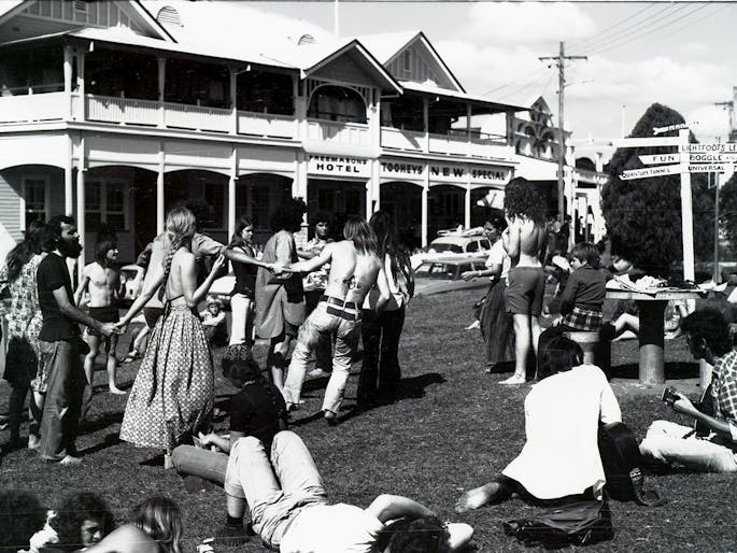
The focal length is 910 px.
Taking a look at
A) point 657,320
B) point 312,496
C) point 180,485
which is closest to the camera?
point 312,496

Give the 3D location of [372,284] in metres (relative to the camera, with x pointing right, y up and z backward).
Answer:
(0.03, -0.06, -6.90)

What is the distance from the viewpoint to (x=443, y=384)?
789 cm

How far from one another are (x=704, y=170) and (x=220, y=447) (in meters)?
3.73

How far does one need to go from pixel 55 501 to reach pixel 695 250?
18.6 feet

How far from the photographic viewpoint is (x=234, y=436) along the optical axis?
16.5 ft

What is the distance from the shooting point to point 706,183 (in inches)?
291

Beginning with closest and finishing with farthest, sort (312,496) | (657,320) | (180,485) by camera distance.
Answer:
(312,496), (180,485), (657,320)

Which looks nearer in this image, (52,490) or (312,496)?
(312,496)

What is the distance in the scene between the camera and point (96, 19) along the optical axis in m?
8.53

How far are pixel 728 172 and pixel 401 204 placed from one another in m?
3.28

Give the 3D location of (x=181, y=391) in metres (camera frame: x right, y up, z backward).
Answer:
(-1.21, -0.74, -5.88)

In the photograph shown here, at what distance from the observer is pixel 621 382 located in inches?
304

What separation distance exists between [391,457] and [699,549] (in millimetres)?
2067

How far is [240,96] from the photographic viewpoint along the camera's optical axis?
28.1 feet

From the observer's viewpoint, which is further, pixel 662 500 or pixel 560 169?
pixel 560 169

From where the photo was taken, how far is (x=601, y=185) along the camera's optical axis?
825 centimetres

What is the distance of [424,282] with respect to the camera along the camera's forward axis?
9.88 metres

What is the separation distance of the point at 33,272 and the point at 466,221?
4.32 meters

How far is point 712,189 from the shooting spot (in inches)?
277

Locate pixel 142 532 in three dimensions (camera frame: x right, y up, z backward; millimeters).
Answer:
(-919, -1039, -3693)

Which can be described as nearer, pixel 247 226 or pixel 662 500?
pixel 662 500

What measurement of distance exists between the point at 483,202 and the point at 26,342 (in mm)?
4685
